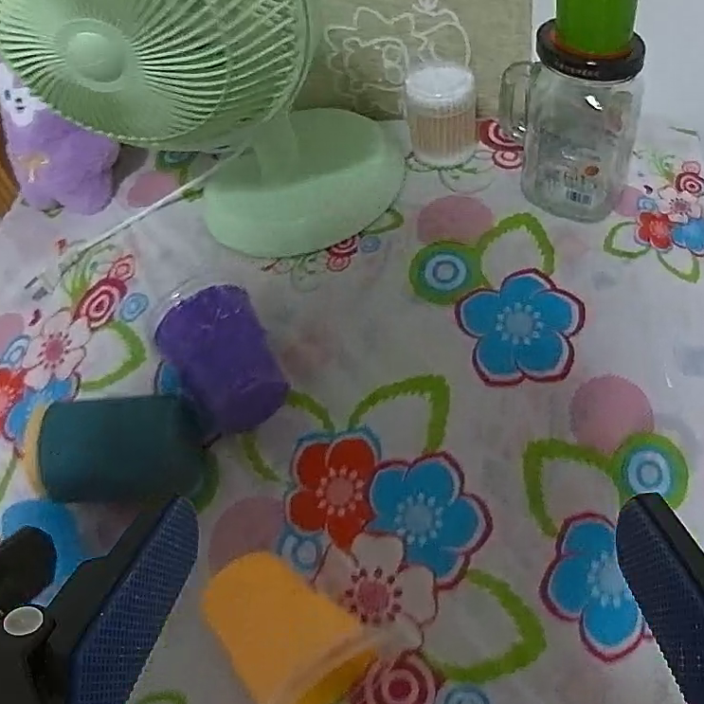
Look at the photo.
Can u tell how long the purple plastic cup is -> 9.1 centimetres
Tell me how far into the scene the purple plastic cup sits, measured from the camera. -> 33.4 centimetres
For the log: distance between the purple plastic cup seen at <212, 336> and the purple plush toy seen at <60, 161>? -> 29.1 centimetres
